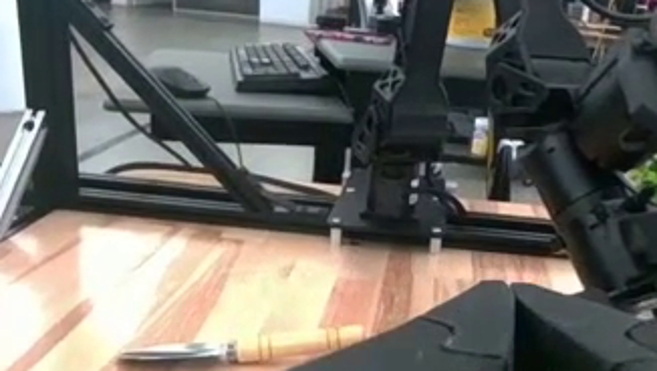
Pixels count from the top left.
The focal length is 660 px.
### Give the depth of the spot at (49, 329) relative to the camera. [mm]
I'd estimate 530 mm.

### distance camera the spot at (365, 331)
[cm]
53.4 cm from the camera.

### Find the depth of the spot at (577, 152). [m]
The depth is 0.406 m.

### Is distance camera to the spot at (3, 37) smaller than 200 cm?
no

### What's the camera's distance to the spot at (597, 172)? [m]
Close to 0.398 m.

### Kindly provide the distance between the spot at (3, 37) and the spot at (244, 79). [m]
roughly 3.385 m

